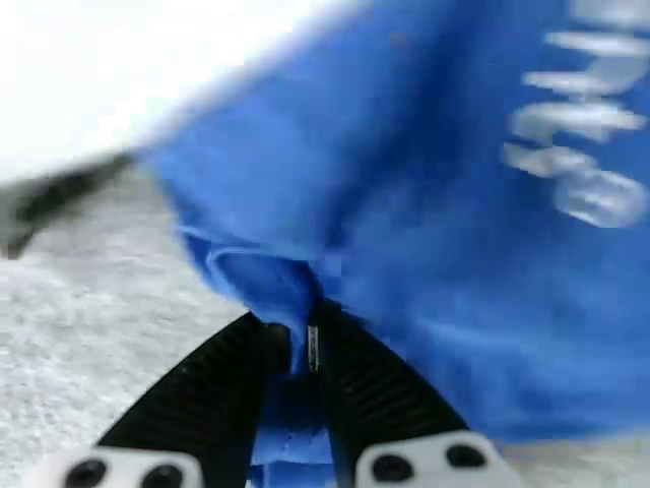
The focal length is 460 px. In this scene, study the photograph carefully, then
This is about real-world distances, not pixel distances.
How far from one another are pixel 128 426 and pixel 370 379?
0.047 m

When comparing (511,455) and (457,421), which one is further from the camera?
(511,455)

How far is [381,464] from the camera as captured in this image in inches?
2.93

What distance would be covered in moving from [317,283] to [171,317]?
2.17 inches

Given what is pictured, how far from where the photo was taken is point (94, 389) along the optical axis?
0.176 m

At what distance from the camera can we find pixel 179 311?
0.153 m

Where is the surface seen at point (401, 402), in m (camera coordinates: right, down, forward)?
(0.018, 0.032, 0.090)

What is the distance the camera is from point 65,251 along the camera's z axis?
14.0 centimetres

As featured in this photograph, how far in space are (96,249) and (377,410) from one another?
3.80 inches

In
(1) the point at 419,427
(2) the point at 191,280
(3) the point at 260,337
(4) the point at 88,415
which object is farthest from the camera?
(4) the point at 88,415

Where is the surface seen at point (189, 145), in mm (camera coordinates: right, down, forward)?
(-32, -24, 123)

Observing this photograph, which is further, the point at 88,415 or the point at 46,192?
the point at 88,415

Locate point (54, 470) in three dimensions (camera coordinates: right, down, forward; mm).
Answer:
(-40, 37, 73)

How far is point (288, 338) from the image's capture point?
0.403ft

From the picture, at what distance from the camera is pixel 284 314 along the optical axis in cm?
12.3

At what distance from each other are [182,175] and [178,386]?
2.24 inches

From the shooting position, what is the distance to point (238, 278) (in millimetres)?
125

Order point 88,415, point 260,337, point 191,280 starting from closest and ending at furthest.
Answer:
1. point 260,337
2. point 191,280
3. point 88,415

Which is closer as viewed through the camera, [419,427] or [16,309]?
[419,427]

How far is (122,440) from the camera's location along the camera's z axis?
0.263 ft

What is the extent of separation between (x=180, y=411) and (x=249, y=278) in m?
0.044

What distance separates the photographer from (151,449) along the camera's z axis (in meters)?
0.079

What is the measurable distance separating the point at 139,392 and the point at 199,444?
0.109m
